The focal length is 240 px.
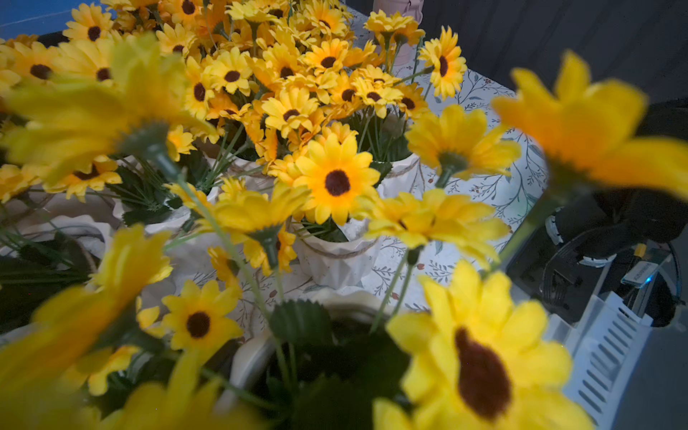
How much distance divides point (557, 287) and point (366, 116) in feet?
0.848

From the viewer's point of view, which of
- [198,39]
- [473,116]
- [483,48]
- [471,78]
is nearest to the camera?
[473,116]

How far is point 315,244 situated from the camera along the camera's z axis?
198 millimetres

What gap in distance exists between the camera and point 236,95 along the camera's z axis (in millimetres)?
182

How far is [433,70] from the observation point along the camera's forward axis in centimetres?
16.5

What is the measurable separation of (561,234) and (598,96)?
0.987 feet

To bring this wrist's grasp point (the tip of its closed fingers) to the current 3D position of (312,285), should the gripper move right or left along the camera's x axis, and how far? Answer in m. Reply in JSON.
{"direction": "left", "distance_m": 0.032}

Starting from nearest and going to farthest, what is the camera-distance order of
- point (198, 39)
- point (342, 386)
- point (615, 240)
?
point (342, 386) < point (198, 39) < point (615, 240)

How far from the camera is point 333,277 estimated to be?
23.2 centimetres

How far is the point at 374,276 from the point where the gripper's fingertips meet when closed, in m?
0.162

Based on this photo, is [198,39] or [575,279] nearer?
[198,39]

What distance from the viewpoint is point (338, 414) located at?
0.061 metres

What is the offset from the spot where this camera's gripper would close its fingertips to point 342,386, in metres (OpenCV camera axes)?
(-0.001, -0.006, -0.028)

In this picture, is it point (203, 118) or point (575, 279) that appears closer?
point (203, 118)

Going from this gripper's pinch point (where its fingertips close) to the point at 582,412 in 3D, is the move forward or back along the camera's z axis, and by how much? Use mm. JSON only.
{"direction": "back", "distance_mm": 41}

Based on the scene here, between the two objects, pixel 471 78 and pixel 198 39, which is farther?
pixel 471 78

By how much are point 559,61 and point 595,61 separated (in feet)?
0.163

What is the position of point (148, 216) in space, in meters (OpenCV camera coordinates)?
(-0.164, 0.002, 0.202)

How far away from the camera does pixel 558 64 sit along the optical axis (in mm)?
448

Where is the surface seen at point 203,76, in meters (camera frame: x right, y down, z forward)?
(-0.100, -0.092, 0.170)

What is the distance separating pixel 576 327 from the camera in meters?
0.236

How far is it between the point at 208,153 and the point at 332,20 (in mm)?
158

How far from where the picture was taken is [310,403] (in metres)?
0.067

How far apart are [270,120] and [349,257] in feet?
0.380

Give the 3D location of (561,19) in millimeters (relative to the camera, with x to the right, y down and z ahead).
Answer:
(377, -317, 416)

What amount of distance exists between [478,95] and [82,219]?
55.9 cm

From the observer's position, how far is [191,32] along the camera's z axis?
0.207 m
